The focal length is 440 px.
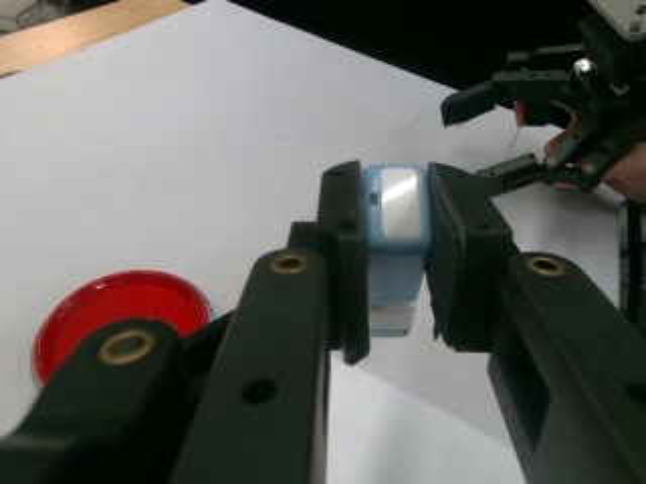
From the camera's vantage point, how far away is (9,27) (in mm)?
1669

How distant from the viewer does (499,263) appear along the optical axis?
3.26 inches

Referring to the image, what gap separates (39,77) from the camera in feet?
1.219

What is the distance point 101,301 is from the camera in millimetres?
230

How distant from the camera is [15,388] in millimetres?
210

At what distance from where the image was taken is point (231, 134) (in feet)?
1.174

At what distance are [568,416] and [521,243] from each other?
28.7cm

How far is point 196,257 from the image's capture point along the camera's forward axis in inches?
10.68

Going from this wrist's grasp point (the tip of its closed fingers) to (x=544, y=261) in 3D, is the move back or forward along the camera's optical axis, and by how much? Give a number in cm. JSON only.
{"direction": "back", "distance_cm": 3.0}

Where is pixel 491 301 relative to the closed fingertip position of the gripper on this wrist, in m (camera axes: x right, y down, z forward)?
(0.019, 0.017, -0.021)

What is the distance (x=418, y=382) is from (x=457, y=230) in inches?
6.62

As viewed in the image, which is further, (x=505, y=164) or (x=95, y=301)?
(x=505, y=164)

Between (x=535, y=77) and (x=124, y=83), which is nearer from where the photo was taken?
(x=535, y=77)

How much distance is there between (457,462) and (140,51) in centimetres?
42.9

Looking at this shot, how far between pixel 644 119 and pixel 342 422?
248mm

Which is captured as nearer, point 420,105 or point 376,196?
point 376,196

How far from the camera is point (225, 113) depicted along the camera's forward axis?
0.375 m

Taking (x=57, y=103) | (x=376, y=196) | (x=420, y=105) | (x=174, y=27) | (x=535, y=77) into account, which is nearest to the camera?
(x=376, y=196)

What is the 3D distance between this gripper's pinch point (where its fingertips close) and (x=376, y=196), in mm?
7

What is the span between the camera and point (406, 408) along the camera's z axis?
0.716 feet

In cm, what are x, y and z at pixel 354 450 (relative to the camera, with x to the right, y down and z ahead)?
(1.5, 9.7, 20.3)

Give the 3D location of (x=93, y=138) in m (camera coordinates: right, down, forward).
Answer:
(-0.164, -0.075, 0.332)

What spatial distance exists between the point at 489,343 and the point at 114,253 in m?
0.235

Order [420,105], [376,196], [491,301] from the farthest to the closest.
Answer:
[420,105] → [376,196] → [491,301]

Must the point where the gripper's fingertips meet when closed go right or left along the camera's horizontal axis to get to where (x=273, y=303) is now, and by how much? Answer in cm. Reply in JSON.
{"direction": "left", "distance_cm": 2.2}

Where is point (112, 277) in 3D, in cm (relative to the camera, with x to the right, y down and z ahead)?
(-10.8, 1.8, 23.6)

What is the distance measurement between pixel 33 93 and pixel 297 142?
0.204 m
